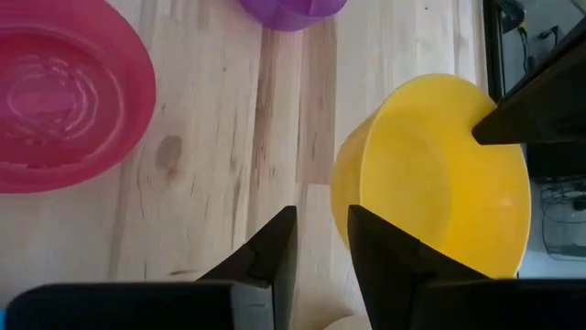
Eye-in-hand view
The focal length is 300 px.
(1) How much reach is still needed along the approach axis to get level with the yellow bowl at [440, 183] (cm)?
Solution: 8.1 centimetres
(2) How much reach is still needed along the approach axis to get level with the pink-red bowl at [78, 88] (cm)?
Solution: 10.1 centimetres
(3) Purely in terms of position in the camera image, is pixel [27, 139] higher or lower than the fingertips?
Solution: higher
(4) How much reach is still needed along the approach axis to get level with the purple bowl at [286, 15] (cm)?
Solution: 19.2 centimetres
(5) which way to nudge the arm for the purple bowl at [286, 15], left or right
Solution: left
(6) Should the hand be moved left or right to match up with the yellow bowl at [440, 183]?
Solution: right
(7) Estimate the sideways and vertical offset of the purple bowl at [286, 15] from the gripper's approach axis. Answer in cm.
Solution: left by 2.3 centimetres / up by 8.9 centimetres
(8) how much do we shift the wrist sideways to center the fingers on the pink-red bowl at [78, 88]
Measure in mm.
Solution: left by 154 millimetres
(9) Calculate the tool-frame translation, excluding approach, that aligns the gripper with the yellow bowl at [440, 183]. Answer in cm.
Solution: right by 8.1 centimetres / down by 2.2 centimetres
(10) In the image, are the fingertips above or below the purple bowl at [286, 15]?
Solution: below
